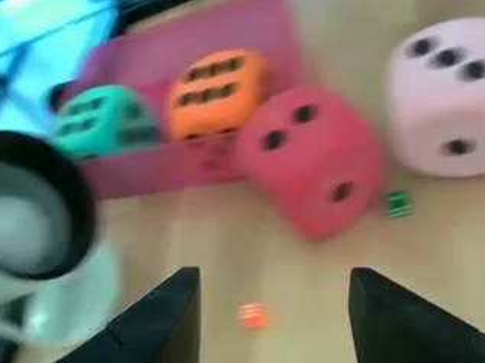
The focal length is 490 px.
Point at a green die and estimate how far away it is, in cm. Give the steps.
Pixel: (104, 120)
Edges: (54, 133), (149, 110)
Size in the image = sqrt((149 - 54)^2 + (133 - 110)^2) = 98 px
Real size: about 9.6 cm
Distance = focal length * real size / size in the image = 490 * 9.6 / 98 = 48.0 cm
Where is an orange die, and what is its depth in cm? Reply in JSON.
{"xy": [218, 93], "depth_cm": 40.7}
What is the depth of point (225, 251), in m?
0.419
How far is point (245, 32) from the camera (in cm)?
51.5
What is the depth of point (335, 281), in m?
0.357
